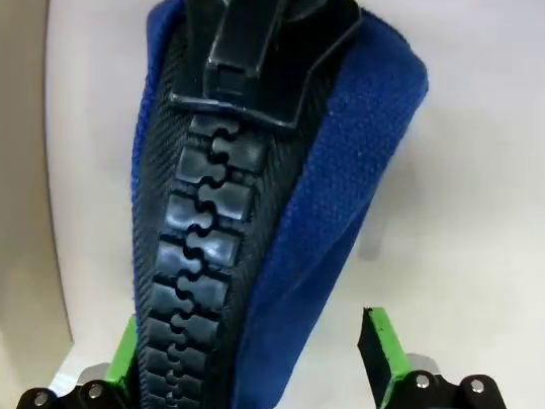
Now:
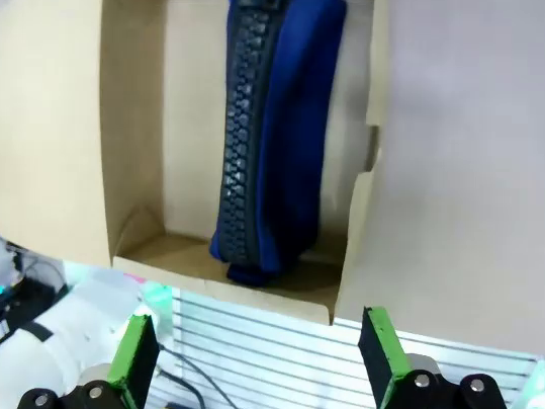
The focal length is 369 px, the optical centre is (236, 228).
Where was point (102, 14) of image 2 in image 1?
out of view
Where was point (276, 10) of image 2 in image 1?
moved
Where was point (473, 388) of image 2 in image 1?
on the gripper
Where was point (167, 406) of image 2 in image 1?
out of view
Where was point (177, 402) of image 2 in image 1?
hidden
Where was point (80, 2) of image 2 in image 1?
out of view
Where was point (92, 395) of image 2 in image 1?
on the gripper
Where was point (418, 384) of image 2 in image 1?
on the gripper
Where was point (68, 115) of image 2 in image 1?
out of view
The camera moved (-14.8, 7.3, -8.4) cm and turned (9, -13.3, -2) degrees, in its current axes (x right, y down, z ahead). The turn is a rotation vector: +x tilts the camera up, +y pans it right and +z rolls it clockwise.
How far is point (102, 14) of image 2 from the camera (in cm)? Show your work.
In image 1: out of view, so can't triangulate
Depth by eye ≈ 21.4 cm
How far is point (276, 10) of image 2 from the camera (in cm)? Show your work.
In image 1: it moved, so can't triangulate
Depth by eye ≈ 16.2 cm
